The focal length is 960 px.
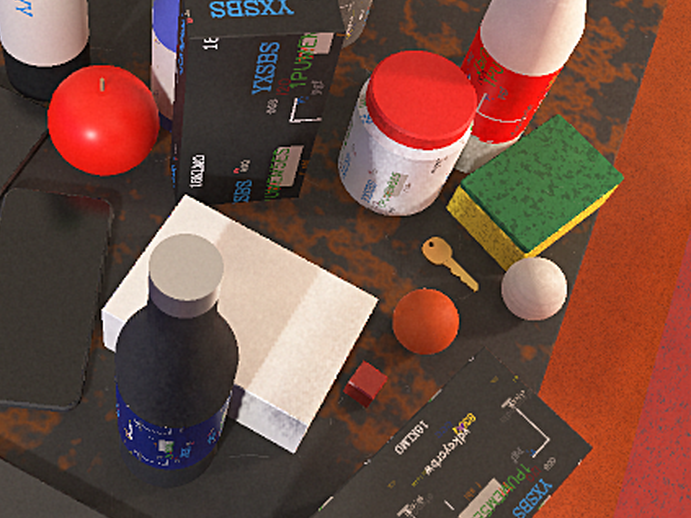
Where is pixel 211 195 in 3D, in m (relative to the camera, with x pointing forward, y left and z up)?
(0.650, 0.091, 0.043)

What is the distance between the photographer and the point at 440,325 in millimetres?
608

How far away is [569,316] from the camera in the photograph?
1.61 meters

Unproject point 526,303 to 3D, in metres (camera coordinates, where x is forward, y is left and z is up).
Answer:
(0.638, -0.119, -0.029)

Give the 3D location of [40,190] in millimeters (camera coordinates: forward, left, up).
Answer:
(634, 205, 46)

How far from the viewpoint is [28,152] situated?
0.65 metres

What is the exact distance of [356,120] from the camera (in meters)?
0.63

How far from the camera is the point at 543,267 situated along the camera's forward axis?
0.64 meters

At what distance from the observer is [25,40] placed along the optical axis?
61.8cm

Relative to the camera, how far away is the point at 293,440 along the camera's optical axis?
1.880ft

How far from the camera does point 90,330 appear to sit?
59.5 centimetres

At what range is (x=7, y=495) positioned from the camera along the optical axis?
0.54 meters
